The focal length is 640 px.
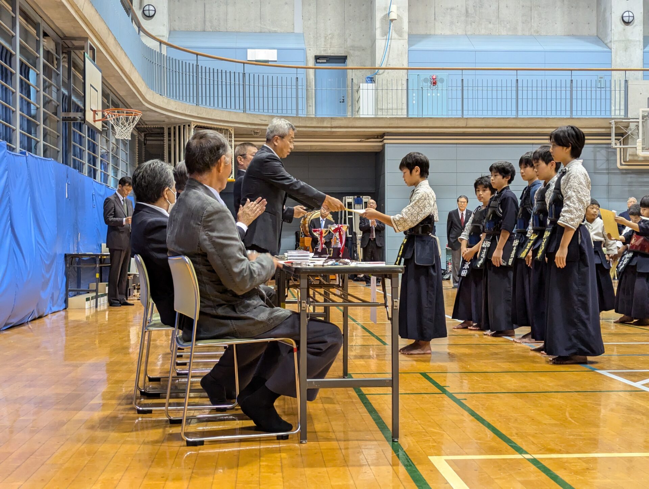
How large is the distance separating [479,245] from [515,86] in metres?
9.38

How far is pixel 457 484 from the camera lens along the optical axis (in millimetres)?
2119

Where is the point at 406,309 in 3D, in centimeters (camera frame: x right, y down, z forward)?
(59, 47, 457)

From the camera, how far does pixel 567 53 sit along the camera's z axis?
50.8 feet

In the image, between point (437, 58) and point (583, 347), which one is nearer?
point (583, 347)

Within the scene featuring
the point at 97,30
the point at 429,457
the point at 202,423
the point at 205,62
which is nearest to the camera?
the point at 429,457

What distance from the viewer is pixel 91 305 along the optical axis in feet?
26.5

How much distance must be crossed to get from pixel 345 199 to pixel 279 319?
12601 millimetres

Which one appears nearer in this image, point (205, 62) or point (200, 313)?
point (200, 313)

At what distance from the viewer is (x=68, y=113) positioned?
8398 millimetres

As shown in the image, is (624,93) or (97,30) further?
(624,93)

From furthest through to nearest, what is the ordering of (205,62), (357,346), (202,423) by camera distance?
(205,62), (357,346), (202,423)

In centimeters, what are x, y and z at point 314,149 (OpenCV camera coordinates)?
(-24, -219, 1478)

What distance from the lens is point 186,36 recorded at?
15305mm

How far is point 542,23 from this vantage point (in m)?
16.2

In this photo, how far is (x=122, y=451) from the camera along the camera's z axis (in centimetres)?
251

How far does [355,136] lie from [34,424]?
11691mm

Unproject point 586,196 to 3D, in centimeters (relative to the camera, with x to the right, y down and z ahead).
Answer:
(171, -31, 414)

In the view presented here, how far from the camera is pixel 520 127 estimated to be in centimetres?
1341

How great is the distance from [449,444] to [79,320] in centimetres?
526

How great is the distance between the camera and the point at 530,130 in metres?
13.4

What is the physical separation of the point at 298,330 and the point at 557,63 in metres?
14.8

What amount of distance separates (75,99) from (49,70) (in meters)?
0.83
